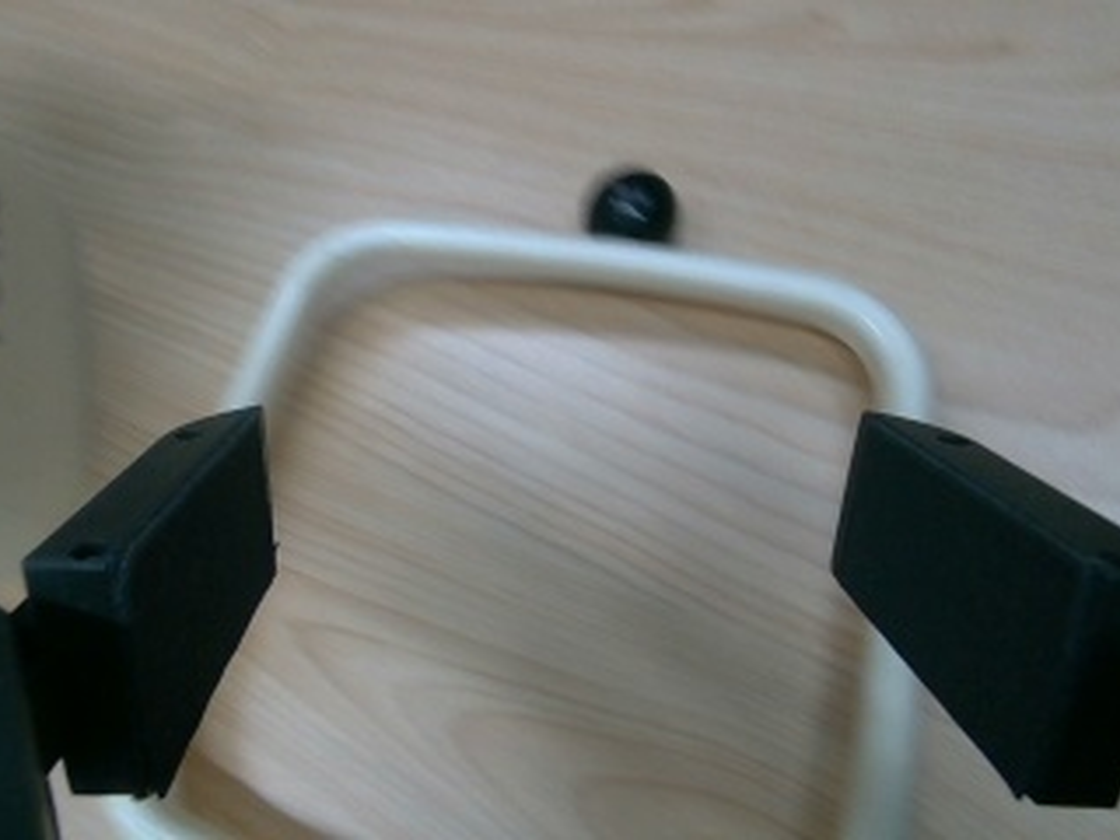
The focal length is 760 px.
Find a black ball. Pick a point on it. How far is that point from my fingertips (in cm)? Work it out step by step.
Where the fingertips would meet: pixel (538, 463), depth ≈ 11.2 cm
Black ball: pixel (631, 215), depth ≈ 19.1 cm
Ahead = object depth - fingertip depth = 19.1 - 11.2 = 7.9 cm
Right of the fingertips ≈ 3.0 cm
Down from the fingertips ≈ -5.8 cm
Total distance = sqrt(ahead^2 + right^2 + down^2) = sqrt(7.9^2 + 3.0^2 + (-5.8)^2) = 10.2 cm
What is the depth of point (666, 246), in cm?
20.8
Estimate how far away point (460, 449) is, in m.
0.20
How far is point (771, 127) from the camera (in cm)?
21.6
